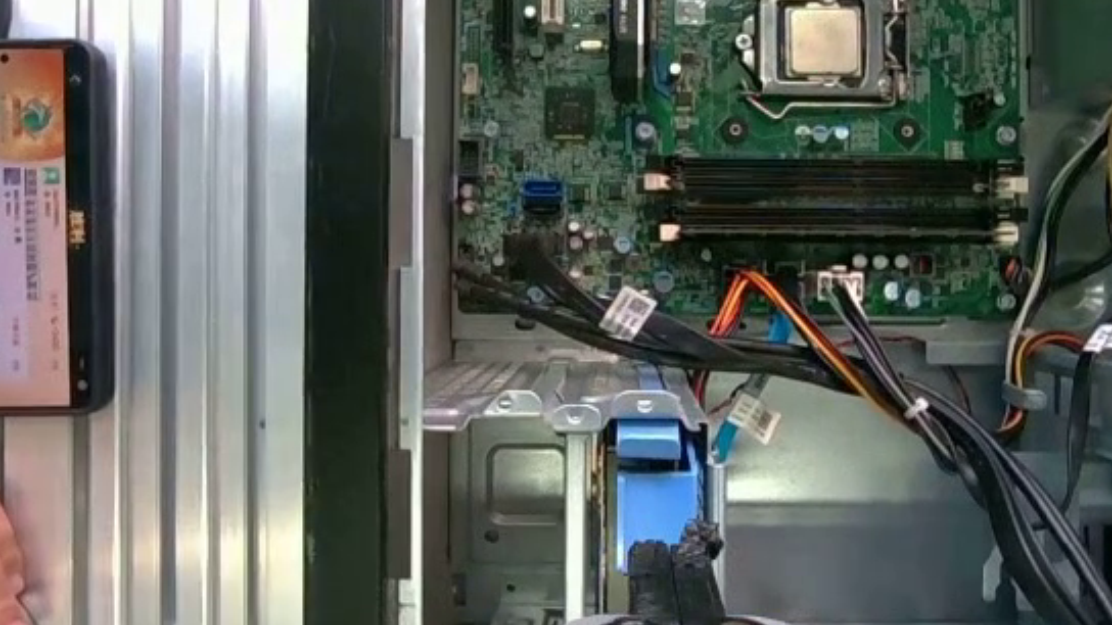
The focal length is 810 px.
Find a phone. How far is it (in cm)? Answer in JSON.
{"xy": [29, 229], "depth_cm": 35.2}
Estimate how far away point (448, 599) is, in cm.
33.9
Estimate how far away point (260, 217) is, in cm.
36.6
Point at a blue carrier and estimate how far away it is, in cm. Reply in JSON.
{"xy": [653, 452], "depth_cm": 20.3}
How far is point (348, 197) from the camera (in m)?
0.19
